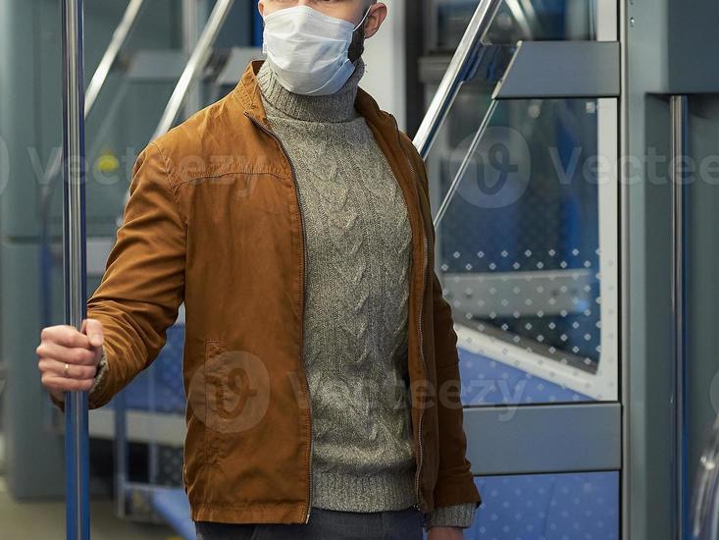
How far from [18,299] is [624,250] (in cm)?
353

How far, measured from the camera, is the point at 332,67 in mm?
2292

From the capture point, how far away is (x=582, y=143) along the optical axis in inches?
160

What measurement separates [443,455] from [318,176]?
1.62ft

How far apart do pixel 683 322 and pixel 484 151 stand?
1154mm

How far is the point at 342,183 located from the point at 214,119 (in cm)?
21

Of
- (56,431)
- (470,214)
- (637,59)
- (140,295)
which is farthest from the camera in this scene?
(56,431)

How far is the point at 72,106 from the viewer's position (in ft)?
6.54

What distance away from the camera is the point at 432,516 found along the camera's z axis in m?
2.49

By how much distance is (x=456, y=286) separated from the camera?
4.47 m

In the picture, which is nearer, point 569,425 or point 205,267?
point 205,267

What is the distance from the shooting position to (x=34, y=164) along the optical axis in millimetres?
6407

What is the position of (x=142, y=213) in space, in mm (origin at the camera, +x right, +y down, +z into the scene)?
(-300, -78, 2229)

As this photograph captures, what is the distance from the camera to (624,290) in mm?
3544

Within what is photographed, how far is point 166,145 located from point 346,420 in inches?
18.2

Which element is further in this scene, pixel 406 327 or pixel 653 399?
pixel 653 399

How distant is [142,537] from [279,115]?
391 centimetres

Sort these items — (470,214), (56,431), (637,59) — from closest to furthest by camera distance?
(637,59), (470,214), (56,431)

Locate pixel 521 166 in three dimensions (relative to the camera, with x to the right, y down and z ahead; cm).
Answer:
(44, -28, 439)

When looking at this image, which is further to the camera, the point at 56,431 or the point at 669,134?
the point at 56,431

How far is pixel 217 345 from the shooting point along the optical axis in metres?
2.24

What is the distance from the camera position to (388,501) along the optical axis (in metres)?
2.32

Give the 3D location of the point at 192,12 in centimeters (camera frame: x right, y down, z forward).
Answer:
(-66, -102, 633)
